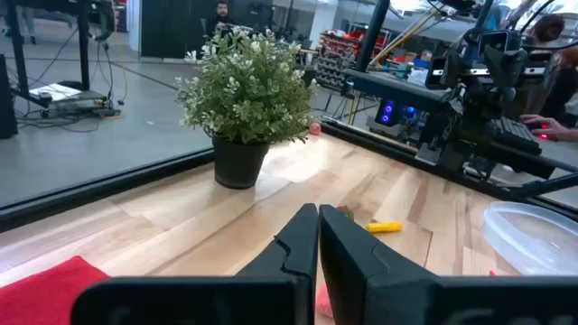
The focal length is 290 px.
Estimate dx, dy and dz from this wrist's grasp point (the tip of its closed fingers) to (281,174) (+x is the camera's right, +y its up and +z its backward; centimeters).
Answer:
(-2.8, 0.2, -41.2)

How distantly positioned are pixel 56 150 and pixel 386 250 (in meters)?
2.797

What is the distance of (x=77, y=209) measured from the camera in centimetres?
32.7

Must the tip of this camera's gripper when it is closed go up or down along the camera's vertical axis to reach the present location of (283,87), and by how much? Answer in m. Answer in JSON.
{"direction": "up", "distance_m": 0.114}

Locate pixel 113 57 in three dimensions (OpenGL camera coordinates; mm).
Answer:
(-2720, 1651, -4424)

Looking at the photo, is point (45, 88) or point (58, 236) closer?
point (58, 236)

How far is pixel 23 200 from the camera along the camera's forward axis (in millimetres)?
300

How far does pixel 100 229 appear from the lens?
308mm

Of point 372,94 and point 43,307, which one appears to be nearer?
point 43,307

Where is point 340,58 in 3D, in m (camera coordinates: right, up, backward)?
(0.852, 1.878, -5.115)

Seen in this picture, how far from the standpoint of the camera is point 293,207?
433 millimetres

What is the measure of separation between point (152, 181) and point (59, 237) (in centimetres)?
13.7

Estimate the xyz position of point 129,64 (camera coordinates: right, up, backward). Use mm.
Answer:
(-2590, 1614, -4643)

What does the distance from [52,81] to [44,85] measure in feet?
0.544

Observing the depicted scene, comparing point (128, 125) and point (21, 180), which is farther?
point (128, 125)

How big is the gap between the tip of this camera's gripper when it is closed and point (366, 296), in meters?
0.053

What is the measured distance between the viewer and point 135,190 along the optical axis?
1.262 feet

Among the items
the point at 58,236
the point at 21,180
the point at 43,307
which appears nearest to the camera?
the point at 43,307

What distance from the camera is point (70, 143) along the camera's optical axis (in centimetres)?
234.3

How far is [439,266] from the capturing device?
0.378 meters

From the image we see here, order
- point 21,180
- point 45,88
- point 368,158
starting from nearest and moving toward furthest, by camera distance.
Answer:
point 368,158 → point 21,180 → point 45,88

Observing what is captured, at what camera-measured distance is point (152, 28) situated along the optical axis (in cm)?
466.5

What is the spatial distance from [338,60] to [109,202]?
5.243 meters

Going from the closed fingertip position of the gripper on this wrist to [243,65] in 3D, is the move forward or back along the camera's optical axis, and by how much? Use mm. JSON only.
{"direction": "forward", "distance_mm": 220}

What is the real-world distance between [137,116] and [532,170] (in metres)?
3.327

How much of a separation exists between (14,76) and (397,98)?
3.196m

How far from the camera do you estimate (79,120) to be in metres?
2.749
